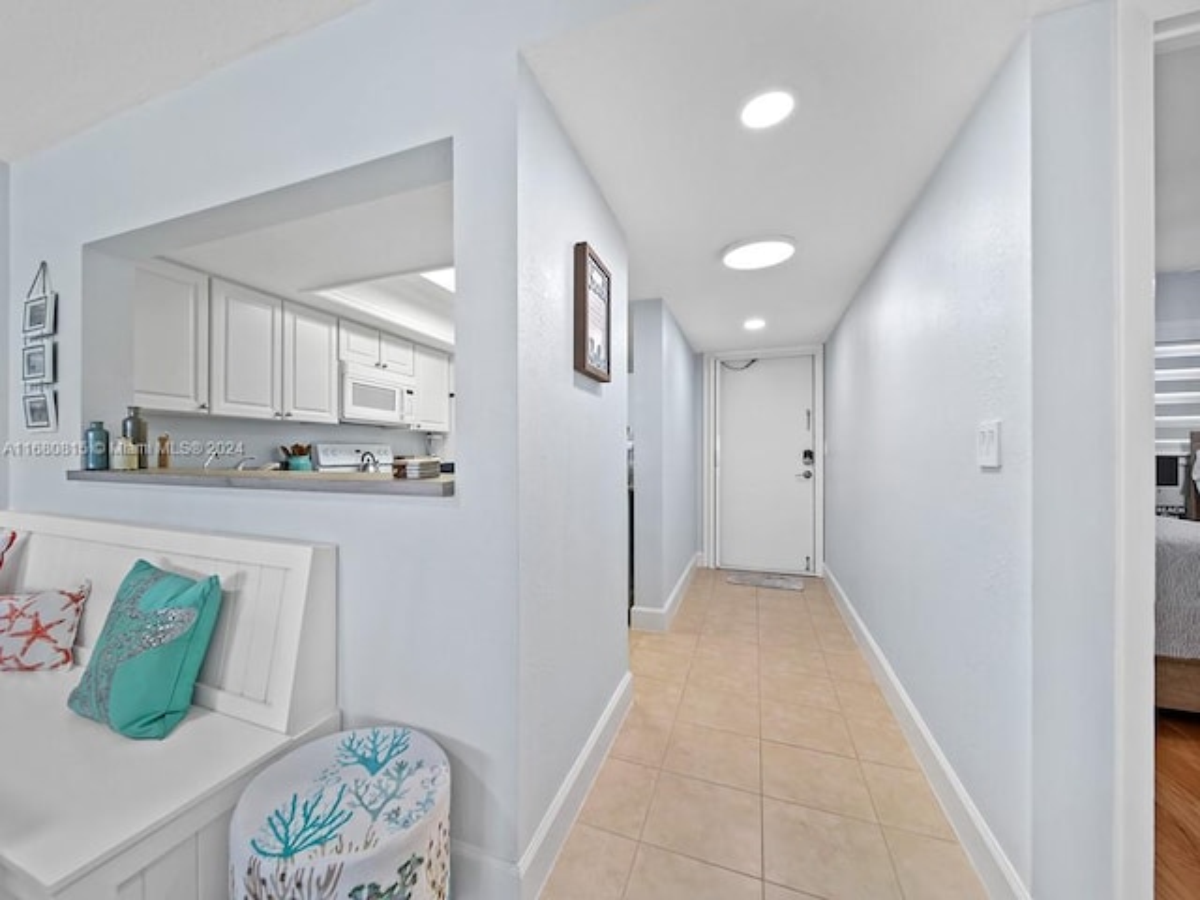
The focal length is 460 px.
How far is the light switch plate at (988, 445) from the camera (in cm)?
120.8
